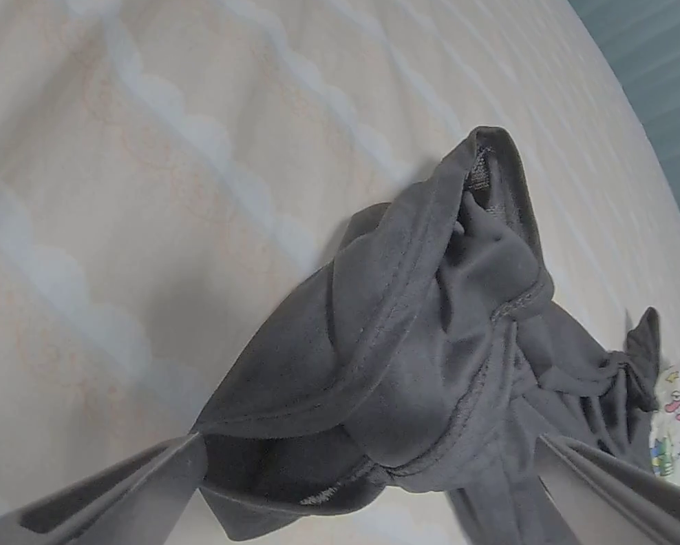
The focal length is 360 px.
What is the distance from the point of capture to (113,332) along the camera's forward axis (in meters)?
0.11

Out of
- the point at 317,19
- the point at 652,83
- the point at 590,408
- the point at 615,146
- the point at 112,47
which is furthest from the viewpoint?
the point at 652,83

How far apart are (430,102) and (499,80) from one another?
0.14 meters

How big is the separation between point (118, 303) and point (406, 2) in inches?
11.95

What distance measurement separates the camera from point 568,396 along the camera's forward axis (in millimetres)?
227

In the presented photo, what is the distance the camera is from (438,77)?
0.801 ft

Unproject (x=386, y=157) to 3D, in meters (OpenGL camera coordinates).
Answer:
(0.026, 0.065, -0.194)

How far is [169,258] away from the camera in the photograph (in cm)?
12.5

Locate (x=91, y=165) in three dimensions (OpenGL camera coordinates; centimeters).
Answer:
(-9.2, 3.9, -11.4)

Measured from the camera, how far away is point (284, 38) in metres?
0.17

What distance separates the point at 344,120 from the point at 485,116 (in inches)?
5.99

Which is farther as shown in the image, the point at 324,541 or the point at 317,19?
the point at 317,19

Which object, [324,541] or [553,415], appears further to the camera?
[553,415]

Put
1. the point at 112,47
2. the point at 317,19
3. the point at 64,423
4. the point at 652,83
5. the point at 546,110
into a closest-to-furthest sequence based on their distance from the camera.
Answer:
the point at 64,423 → the point at 112,47 → the point at 317,19 → the point at 546,110 → the point at 652,83

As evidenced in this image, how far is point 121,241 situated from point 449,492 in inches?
7.59

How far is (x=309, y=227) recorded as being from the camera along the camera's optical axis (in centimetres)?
15.9

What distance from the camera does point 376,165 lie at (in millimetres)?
189

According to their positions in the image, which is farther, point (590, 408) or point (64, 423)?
point (590, 408)

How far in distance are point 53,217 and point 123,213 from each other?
0.082 ft

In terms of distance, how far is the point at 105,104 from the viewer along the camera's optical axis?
0.12 m

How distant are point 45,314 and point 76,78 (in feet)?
0.30

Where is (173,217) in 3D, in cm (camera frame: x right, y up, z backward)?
(-6.3, 2.1, -12.8)

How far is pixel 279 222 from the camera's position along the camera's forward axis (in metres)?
0.15
